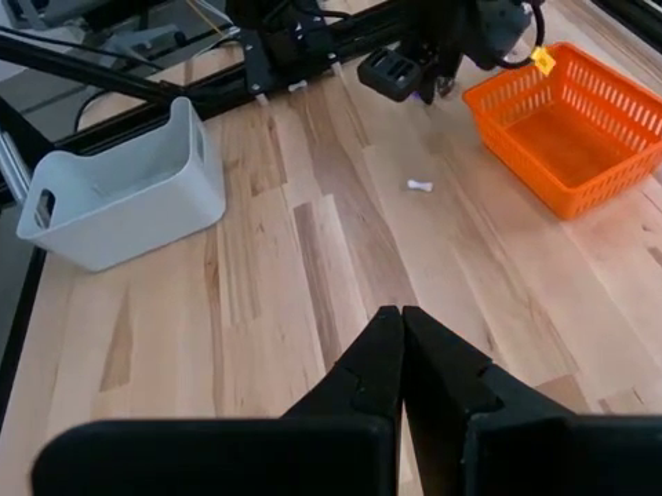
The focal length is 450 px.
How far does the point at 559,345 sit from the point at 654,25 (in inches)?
14.43

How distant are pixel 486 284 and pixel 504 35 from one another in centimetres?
21.4

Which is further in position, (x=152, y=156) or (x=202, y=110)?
(x=202, y=110)

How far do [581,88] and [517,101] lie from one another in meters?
0.056

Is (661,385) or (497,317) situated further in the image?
(497,317)

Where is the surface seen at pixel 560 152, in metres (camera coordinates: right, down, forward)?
(0.212, -0.089, 0.397)

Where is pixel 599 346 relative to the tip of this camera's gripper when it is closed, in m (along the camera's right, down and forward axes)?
(0.168, 0.050, 0.188)

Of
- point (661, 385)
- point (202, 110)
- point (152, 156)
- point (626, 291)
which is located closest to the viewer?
point (661, 385)

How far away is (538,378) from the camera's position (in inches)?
11.76

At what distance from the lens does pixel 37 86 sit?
289.2 centimetres

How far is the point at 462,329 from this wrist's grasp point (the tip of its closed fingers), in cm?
24.7

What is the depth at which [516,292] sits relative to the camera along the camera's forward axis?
33.8 centimetres

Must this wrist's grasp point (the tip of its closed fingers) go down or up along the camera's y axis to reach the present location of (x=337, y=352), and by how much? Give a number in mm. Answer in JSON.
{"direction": "down", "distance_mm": 66}

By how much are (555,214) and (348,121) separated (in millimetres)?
260

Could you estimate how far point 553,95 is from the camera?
424mm

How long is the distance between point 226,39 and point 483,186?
531mm

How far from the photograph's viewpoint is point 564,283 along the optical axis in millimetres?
329

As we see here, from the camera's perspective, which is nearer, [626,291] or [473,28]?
[626,291]

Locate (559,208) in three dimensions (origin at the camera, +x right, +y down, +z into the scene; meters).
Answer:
(0.185, -0.032, 0.348)

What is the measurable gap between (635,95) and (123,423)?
43.0 centimetres

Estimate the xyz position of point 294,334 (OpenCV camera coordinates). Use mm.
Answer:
(-30, 73, 384)

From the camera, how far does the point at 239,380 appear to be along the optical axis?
1.235ft

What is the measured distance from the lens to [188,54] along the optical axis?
8.676 feet

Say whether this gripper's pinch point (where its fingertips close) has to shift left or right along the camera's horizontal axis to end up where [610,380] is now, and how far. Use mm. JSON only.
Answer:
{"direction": "right", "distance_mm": 167}

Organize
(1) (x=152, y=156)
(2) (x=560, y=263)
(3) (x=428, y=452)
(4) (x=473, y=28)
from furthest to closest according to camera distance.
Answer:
(1) (x=152, y=156)
(4) (x=473, y=28)
(2) (x=560, y=263)
(3) (x=428, y=452)

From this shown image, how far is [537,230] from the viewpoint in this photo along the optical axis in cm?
36.1

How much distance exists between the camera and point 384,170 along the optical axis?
45.8 cm
